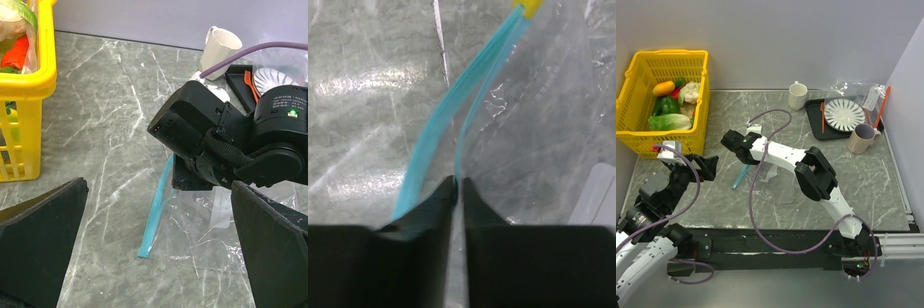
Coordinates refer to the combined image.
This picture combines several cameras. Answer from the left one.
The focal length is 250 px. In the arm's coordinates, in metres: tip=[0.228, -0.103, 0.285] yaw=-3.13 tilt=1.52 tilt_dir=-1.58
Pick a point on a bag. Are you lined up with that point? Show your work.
Bag: at (221, 221)
Where the gripper would land if lowered straight down: (102, 274)
Offset right in the picture ≈ 0.202 m
Offset up in the picture ≈ 0.105 m
Picture right, in the arm's axes = (cos(yaw), sin(yaw)) = (cos(-3.13), sin(-3.13)) = (-1.000, -0.012)
Picture up, in the arm's axes = (-sin(yaw), cos(yaw)) = (0.012, -1.000)
Move = offset right · picture right + offset up · picture up = 0.202 · (-1.000, -0.012) + 0.105 · (0.012, -1.000) = (-0.201, -0.107) m
Goal = tip + move = (0.228, -0.103) + (-0.201, -0.107) = (0.027, -0.210) m
Distance to move = √((-0.201)² + (-0.107)²) = 0.228 m
Lined up (within 0.02 m)? 0.228 ≥ 0.02, so no
